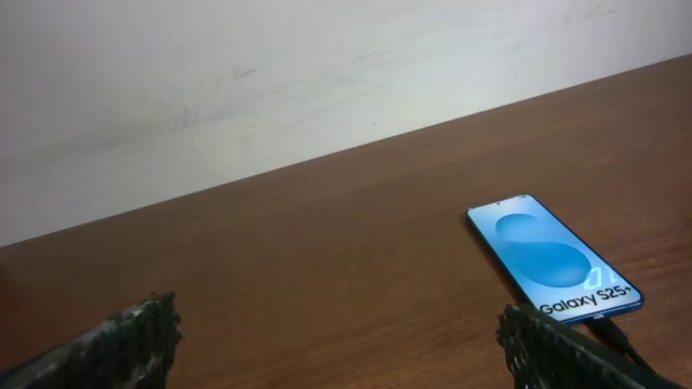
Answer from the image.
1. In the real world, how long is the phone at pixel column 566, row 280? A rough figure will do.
I'd put the phone at pixel column 566, row 280 at 0.15 m.
